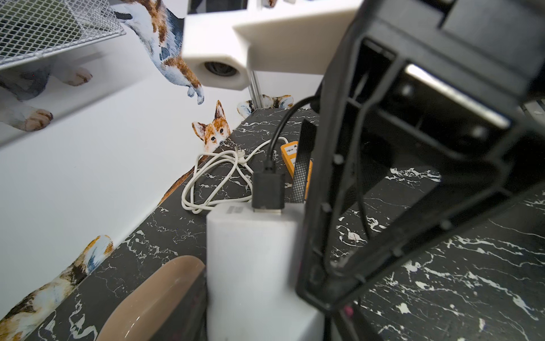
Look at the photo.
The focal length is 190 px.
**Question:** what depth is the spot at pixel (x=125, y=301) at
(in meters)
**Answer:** 0.248 meters

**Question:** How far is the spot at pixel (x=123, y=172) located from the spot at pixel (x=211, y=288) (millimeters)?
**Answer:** 492 millimeters

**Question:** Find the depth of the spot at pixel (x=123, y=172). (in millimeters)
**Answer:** 450 millimeters

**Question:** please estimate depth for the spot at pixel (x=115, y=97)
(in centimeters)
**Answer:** 42.2 centimeters

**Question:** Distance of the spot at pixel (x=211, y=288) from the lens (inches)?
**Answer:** 2.9 inches

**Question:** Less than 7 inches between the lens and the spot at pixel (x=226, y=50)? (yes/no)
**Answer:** yes

